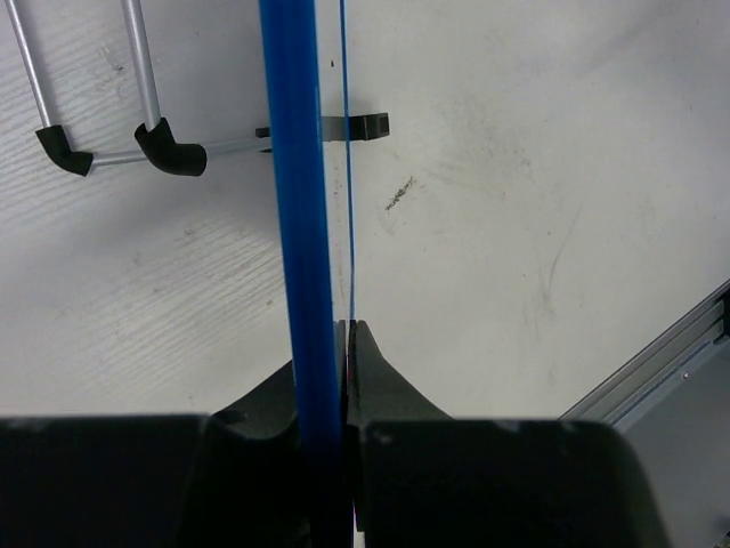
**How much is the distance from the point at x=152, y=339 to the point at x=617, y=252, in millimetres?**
390

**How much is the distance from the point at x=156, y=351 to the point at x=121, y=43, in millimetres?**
159

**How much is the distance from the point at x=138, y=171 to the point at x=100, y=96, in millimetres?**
37

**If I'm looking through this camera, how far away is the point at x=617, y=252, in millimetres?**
408

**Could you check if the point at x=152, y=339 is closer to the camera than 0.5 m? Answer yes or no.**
yes

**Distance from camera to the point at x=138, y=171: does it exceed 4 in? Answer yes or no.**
yes

